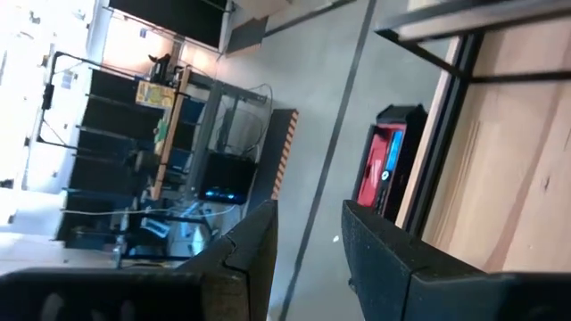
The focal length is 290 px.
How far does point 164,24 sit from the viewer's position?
449.9 centimetres

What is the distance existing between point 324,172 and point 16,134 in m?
4.677

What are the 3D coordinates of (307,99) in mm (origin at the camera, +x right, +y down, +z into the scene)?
(165, -523, 2382)

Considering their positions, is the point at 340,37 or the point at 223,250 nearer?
the point at 223,250

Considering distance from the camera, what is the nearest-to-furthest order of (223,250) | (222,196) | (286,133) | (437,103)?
(223,250), (437,103), (286,133), (222,196)

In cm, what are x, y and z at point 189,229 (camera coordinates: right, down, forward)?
(-124.5, 85.0, 367.2)

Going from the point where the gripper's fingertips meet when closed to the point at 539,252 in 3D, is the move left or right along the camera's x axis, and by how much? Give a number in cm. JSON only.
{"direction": "right", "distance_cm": 23.7}

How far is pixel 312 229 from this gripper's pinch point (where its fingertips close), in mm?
1933

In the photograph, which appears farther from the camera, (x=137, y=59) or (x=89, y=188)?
(x=137, y=59)

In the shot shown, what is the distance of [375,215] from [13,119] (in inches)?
222.28

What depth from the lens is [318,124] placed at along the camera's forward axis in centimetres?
217.1

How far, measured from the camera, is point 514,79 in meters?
0.329

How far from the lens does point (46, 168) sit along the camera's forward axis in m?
4.019

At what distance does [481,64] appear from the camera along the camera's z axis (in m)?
0.364

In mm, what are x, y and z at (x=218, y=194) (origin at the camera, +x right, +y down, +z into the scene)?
(-675, 312, 2824)

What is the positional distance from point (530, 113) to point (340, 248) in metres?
1.520

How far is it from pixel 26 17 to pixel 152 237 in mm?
3544

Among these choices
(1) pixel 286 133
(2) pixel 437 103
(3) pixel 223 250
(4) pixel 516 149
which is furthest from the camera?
(1) pixel 286 133

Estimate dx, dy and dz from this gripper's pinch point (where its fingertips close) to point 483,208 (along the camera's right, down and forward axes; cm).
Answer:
(21.6, 3.3, 22.1)

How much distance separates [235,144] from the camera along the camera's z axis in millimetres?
3287

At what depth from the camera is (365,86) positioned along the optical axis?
181.5 centimetres

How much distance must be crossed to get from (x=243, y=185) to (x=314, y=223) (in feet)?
3.647

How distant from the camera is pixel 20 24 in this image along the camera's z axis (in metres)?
3.962

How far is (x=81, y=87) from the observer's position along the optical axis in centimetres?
365.3

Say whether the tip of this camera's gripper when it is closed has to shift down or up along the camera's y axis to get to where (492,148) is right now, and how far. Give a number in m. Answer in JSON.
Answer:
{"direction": "up", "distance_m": 0.036}

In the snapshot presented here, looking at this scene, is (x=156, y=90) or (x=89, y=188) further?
(x=89, y=188)

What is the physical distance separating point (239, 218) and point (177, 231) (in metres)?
1.169
